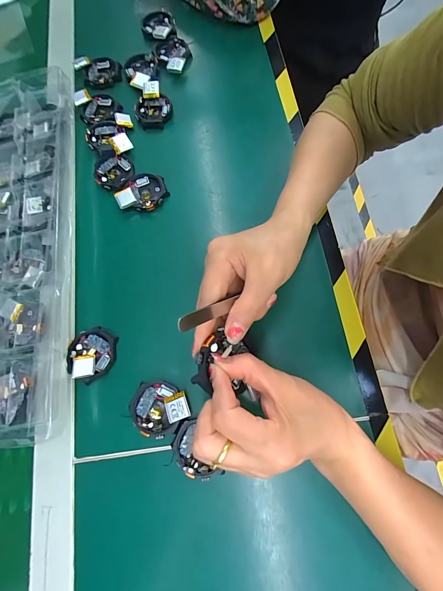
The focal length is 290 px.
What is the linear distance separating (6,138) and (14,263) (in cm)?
17.7

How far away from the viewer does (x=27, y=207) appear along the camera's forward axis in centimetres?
34.5

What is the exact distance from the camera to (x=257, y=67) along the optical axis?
1.462 feet

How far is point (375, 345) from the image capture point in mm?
411

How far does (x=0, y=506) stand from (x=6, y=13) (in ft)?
2.380

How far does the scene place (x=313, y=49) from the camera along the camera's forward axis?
1.873ft

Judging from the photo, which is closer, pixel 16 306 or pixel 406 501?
pixel 406 501

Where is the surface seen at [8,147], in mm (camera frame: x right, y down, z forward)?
(-279, -194, 376)

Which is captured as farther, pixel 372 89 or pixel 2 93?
pixel 2 93

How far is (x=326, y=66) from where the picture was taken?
62.0 centimetres

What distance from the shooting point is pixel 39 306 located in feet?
1.030

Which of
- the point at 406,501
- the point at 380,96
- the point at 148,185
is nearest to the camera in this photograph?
the point at 406,501

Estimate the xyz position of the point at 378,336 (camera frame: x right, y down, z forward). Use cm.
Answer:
(22.0, 5.7, 40.2)

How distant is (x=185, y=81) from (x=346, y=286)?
372 mm

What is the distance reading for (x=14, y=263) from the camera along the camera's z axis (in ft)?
1.081

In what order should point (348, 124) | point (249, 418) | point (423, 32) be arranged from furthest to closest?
point (348, 124) > point (423, 32) > point (249, 418)

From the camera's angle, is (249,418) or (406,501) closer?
(249,418)

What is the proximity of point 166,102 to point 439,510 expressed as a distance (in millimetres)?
507

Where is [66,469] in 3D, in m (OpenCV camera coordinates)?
(-0.147, 0.166, 0.273)

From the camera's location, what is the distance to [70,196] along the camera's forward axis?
349 millimetres

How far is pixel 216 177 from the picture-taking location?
0.358m

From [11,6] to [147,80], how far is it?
330 millimetres

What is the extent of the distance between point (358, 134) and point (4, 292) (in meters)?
0.413
